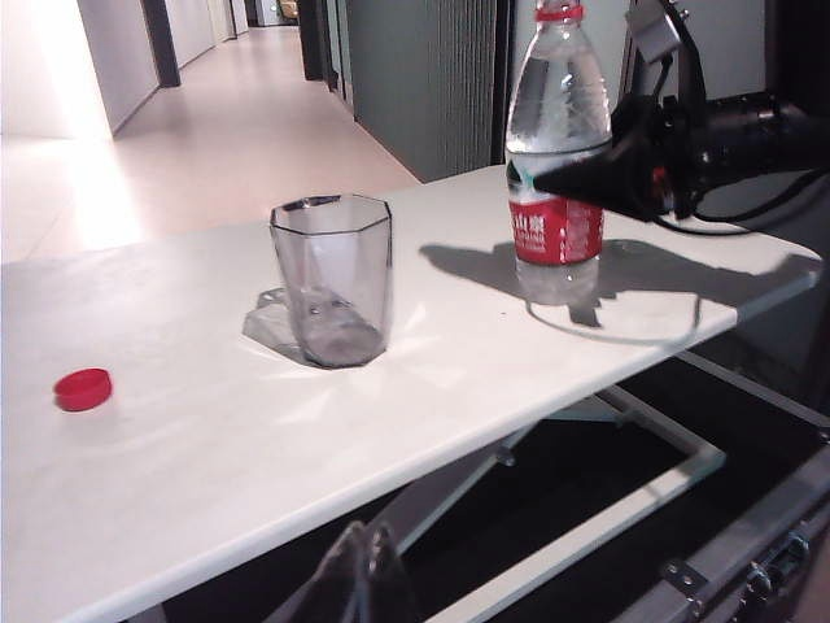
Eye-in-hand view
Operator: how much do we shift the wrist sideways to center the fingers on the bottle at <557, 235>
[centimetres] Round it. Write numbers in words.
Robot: Right by eleven centimetres
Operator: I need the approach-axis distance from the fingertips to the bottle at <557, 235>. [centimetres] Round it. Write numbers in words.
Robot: Thirty-six centimetres
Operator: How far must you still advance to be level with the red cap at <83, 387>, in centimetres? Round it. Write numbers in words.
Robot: Twenty-four centimetres
